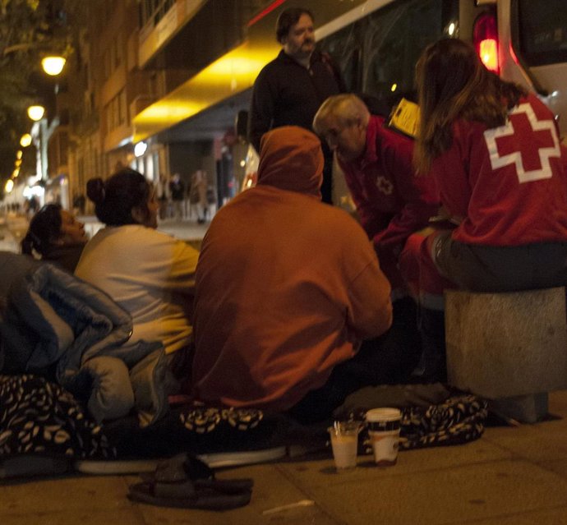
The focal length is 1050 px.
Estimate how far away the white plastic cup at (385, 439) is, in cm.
425.4
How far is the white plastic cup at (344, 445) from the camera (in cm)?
428.1
